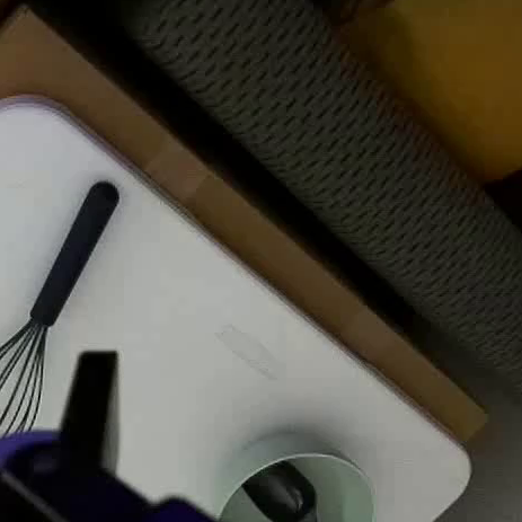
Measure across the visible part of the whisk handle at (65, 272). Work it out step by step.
Real size ≈ 12.8 cm
Edge pixels: (41, 322), (109, 183)
Apparent size = √((109 − 41)² + (322 − 183)²) = 155 px
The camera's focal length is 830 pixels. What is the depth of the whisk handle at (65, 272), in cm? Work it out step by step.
Distance from the camera = focal length × real size ÷ apparent size = 830 × 12.8 ÷ 155 = 68.5 cm
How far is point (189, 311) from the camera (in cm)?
70.6
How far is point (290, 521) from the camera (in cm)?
80.0
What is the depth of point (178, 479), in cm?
77.6
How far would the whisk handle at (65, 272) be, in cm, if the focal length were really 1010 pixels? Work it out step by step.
Distance from the camera = focal length × real size ÷ apparent size = 1010 × 12.8 ÷ 155 = 83.4 cm
